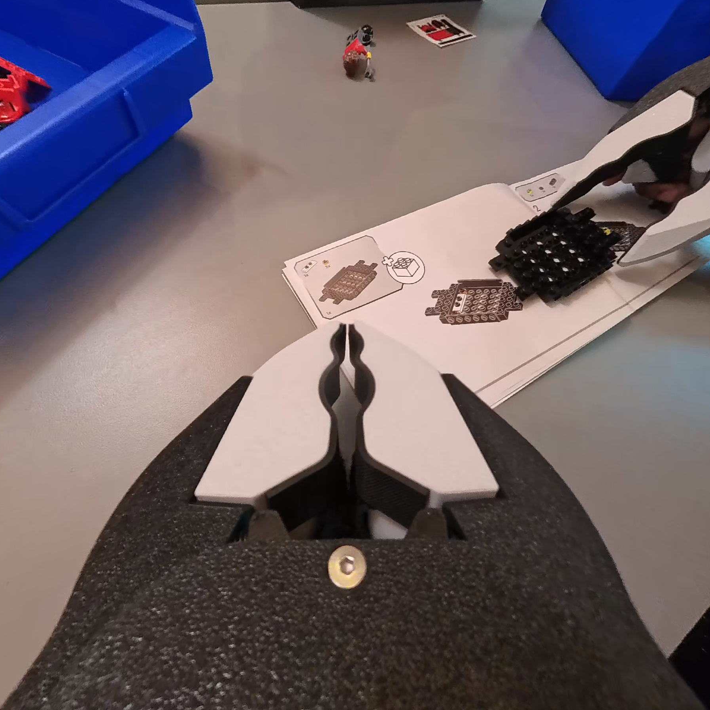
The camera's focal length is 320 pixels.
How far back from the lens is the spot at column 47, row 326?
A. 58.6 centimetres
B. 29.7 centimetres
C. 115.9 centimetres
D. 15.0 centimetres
D
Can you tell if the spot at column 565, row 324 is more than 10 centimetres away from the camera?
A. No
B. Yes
B
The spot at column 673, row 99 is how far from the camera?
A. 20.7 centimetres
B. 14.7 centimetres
A
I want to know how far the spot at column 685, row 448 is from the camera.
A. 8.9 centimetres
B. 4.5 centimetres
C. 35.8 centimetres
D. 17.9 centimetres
D
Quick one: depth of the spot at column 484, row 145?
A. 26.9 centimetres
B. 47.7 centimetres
A
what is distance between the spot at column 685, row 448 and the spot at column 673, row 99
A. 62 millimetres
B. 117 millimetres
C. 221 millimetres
C
